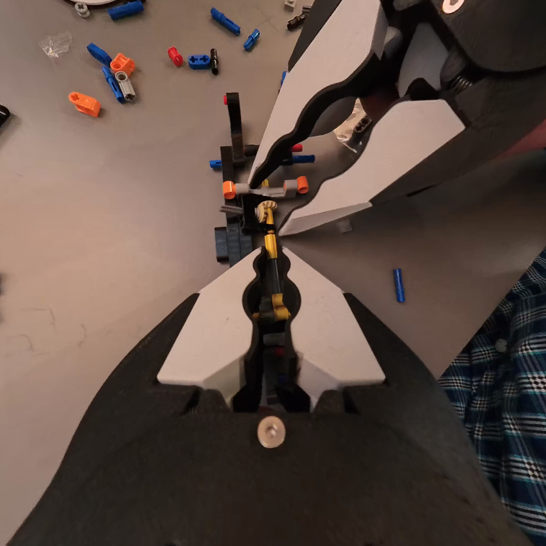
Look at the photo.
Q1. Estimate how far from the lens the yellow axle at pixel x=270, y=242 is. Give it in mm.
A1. 148

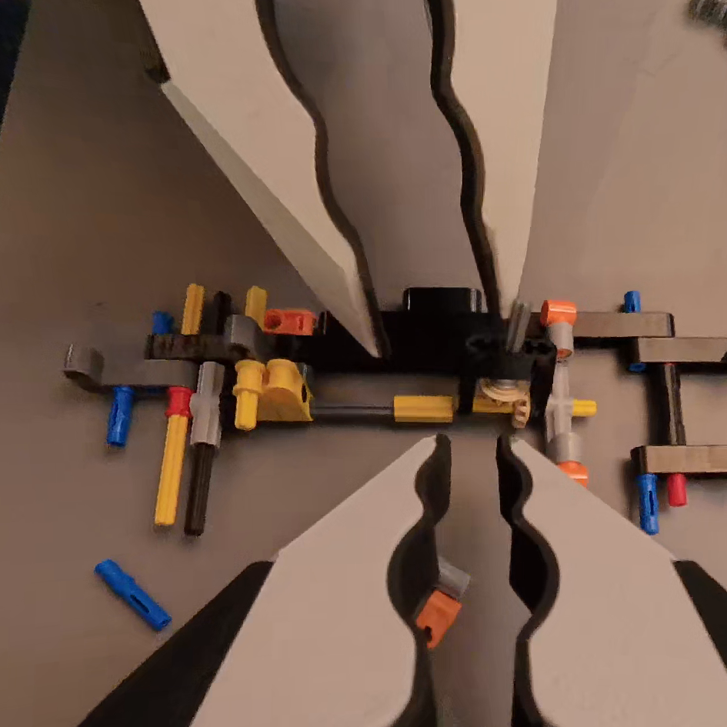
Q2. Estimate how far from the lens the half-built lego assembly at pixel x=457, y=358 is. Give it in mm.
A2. 176

